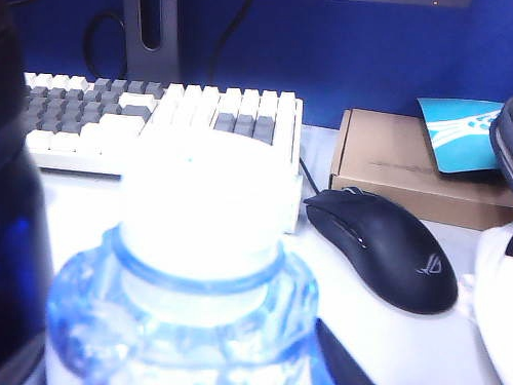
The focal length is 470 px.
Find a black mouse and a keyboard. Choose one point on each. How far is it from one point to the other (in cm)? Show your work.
Black mouse: pixel (391, 248), depth: about 30.7 cm
Keyboard: pixel (83, 123), depth: about 44.0 cm
Offset across the image: about 25.9 cm
Depth offset = 44.0 - 30.7 = 13.3 cm
Total distance = sqrt(offset across the image^2 + depth offset^2) = sqrt(25.9^2 + 13.3^2) = 29.1 cm
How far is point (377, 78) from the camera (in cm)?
52.4
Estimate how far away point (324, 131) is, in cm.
55.6
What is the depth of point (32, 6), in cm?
61.0
